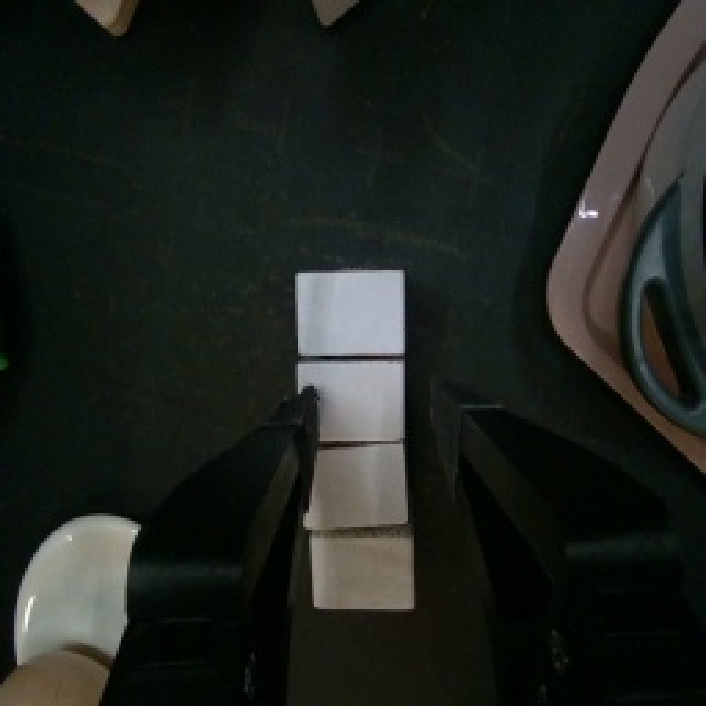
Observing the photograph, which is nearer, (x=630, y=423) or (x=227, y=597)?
(x=227, y=597)

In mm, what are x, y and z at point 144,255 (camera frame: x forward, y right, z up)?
(202, -97, 35)

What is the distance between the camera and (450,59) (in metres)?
0.172

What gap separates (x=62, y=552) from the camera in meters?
0.212

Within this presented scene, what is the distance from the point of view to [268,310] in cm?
19.3

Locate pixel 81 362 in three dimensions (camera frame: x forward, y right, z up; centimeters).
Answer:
(21.2, -13.4, -0.3)

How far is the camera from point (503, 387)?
0.585ft

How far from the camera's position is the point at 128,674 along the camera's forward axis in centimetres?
6.6

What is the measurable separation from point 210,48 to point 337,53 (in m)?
0.057

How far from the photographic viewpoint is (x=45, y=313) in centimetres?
21.4

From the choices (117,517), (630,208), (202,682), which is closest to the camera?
(202,682)

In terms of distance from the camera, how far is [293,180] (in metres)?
0.187

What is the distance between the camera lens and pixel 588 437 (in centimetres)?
17.4

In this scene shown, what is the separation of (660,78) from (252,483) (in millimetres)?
173

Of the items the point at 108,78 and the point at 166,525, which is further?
the point at 108,78

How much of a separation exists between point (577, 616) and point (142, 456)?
198mm

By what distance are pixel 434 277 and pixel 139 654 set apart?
0.144m

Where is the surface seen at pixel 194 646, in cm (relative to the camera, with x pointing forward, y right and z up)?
(6.9, -2.5, -3.5)

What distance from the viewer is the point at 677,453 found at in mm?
169

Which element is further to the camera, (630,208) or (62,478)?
(62,478)

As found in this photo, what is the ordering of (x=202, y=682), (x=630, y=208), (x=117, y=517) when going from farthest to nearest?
(x=117, y=517), (x=630, y=208), (x=202, y=682)

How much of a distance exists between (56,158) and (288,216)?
0.389 feet

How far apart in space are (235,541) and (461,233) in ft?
0.447
